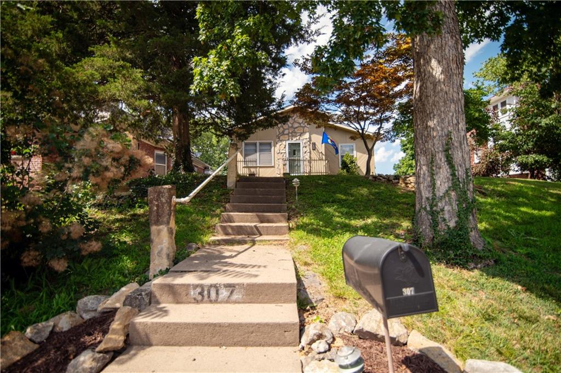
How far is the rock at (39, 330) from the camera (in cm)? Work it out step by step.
Edges: (24, 335), (54, 323)
Physical size: about 24.0 cm
Size in the image = sqrt((54 - 24)^2 + (335 - 323)^2) = 32 px
Focal length: about 250 px
Distance from the camera = focal length * physical size / size in the image = 250 * 24.0 / 32 = 187.5 cm
